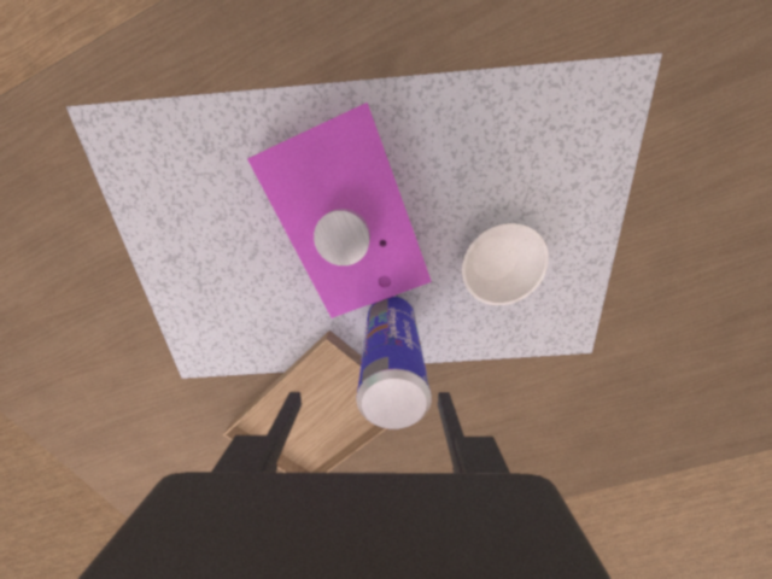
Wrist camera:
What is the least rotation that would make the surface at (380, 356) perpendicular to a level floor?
0°

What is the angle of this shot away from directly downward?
22°

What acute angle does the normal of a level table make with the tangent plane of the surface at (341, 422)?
90°

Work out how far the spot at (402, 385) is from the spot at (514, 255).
18 cm

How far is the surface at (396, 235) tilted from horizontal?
0°

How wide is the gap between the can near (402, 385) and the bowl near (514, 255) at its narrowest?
6 cm

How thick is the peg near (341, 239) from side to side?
5 cm

